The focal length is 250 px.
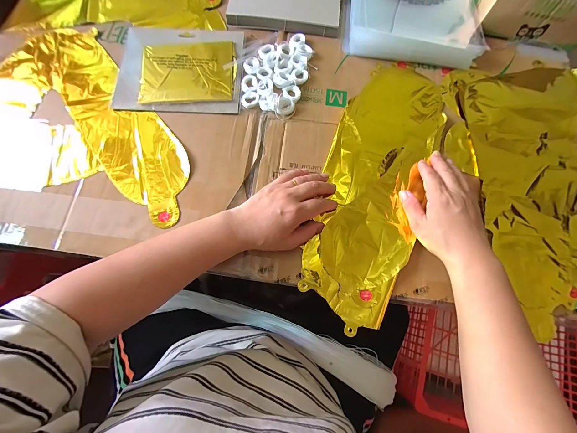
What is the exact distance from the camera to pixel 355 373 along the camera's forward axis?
17.91 inches

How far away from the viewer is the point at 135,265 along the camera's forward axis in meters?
0.257

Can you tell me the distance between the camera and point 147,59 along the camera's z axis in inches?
16.75

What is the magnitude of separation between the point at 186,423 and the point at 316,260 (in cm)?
21.0

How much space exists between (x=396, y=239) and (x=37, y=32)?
0.727 m

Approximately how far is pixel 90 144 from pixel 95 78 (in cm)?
13.8

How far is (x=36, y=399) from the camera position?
0.591 ft

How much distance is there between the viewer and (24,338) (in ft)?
0.637

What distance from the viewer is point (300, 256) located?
13.47 inches

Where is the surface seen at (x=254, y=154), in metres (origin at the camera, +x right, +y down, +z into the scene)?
(-0.051, -0.093, 0.383)

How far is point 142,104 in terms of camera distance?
1.304ft

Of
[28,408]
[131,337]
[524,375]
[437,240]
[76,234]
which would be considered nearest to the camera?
[28,408]

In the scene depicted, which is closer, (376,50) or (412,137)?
(412,137)

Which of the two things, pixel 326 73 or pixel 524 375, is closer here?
pixel 524 375

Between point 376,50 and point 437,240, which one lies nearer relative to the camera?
point 437,240

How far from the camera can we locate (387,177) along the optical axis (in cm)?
37.2

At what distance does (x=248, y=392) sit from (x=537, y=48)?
724 mm

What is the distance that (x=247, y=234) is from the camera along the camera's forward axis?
0.970 ft

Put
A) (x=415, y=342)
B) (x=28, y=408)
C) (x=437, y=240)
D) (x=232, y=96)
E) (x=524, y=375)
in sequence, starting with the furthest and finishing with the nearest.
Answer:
(x=415, y=342), (x=232, y=96), (x=437, y=240), (x=524, y=375), (x=28, y=408)

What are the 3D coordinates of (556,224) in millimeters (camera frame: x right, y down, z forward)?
(377, 11, 358)

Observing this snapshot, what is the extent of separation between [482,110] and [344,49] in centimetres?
24.6

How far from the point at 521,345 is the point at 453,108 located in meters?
0.343

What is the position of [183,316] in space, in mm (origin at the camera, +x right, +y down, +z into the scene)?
(-201, 192, 490)
